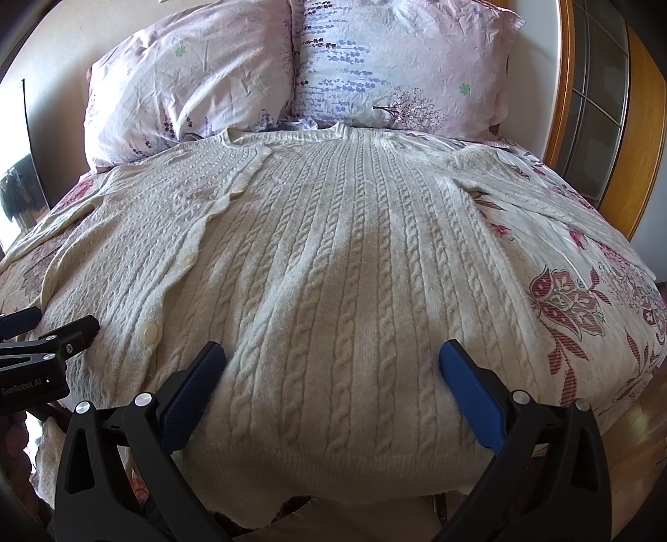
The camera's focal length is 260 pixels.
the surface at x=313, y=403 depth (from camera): 85mm
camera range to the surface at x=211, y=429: 73mm
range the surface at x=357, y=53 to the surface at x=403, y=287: 412mm
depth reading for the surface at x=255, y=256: 151mm
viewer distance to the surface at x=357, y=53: 312mm
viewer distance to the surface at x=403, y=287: 134mm
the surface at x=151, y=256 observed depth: 151mm
